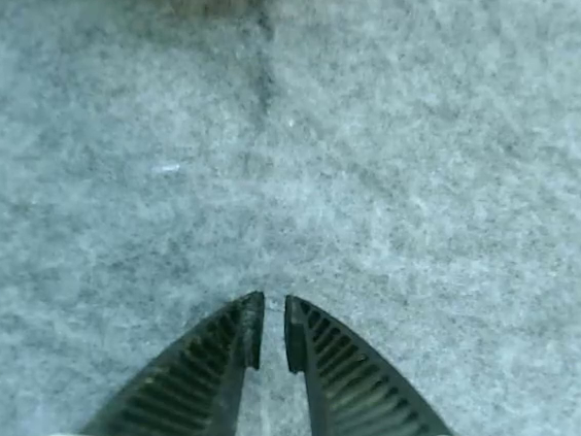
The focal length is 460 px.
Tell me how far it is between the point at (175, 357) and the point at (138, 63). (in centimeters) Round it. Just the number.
9

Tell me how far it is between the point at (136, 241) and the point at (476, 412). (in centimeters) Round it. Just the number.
11

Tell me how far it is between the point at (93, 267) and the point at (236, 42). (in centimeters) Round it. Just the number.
8

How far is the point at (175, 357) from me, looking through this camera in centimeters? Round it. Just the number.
10

